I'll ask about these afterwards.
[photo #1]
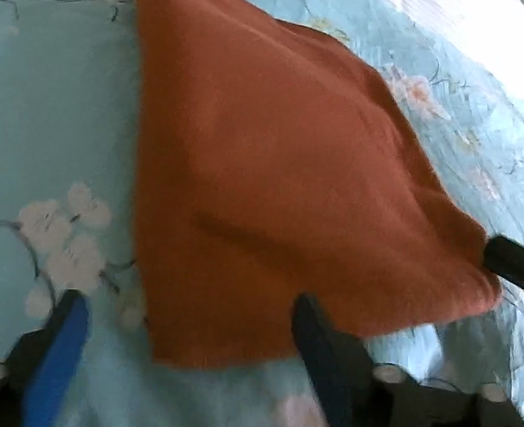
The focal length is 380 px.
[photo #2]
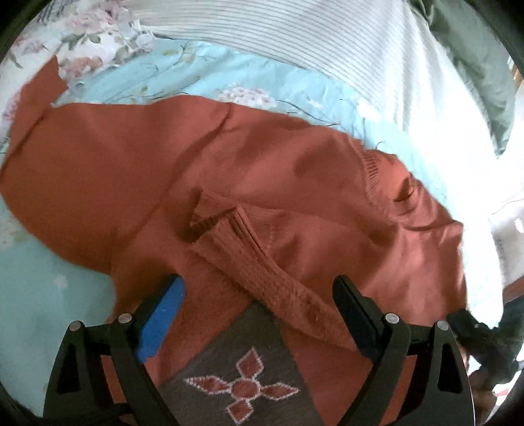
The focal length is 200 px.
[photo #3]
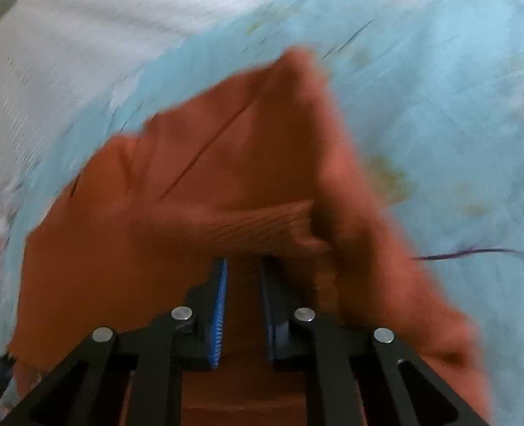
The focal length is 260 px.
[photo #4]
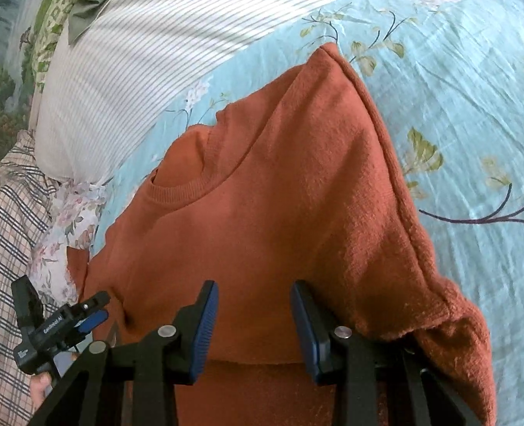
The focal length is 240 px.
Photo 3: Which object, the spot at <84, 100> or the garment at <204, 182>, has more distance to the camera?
spot at <84, 100>
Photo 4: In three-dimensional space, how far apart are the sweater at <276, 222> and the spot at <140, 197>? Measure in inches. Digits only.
10.1
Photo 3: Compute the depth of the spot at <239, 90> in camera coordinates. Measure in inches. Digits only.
8.0
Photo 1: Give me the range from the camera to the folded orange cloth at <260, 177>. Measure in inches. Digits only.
7.3
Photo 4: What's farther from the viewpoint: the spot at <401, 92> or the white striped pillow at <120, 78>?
white striped pillow at <120, 78>
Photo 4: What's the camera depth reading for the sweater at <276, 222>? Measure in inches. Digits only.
6.0
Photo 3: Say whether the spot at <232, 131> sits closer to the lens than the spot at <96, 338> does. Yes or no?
no
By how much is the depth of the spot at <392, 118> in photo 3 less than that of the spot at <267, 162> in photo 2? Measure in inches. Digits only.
1.3
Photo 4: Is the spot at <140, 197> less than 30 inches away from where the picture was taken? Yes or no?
yes
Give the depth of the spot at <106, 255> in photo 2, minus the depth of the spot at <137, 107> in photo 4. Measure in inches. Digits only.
-12.5
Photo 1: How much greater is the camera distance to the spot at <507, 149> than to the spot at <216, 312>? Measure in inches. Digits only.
14.7
